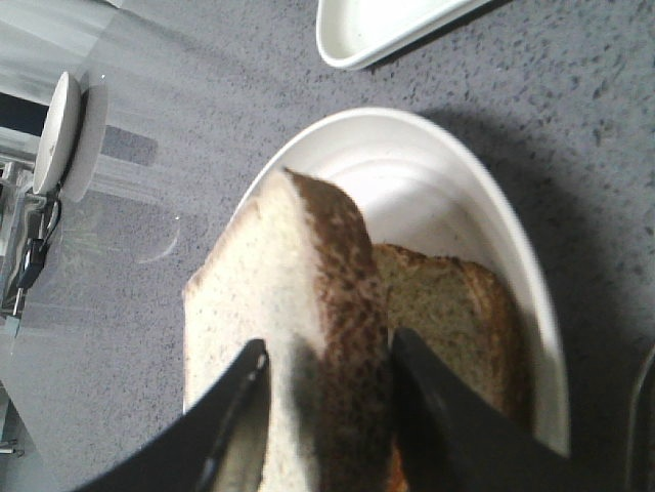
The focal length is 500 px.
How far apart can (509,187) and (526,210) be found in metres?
0.011

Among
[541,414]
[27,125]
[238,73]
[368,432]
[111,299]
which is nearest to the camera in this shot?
[368,432]

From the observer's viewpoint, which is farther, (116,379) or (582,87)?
(116,379)

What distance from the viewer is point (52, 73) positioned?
1.029 metres

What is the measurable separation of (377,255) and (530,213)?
0.161ft

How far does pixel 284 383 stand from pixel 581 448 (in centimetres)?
7.6

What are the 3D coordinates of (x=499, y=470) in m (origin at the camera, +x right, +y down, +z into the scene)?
(0.023, 0.031, 0.066)

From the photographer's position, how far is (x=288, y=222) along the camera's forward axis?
0.117 meters

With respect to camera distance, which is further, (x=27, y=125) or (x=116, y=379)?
(x=27, y=125)

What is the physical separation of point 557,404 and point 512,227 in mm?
40

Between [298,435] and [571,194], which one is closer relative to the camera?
[298,435]

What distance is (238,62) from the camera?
35.0 cm

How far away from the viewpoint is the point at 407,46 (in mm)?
211

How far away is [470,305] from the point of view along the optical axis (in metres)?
0.135

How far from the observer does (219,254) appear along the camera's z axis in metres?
0.179

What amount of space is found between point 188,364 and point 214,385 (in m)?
0.138

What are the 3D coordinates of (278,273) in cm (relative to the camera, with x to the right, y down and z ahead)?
(-1.1, 1.0, 12.3)

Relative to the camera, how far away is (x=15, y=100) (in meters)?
1.020

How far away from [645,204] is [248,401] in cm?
10.6

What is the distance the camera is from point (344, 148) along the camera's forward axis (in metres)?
0.202

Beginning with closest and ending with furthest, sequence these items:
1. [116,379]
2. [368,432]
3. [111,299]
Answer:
[368,432]
[116,379]
[111,299]

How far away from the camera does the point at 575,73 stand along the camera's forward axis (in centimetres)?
14.9

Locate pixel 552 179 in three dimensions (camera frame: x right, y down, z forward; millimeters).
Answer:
(66, -16, 147)
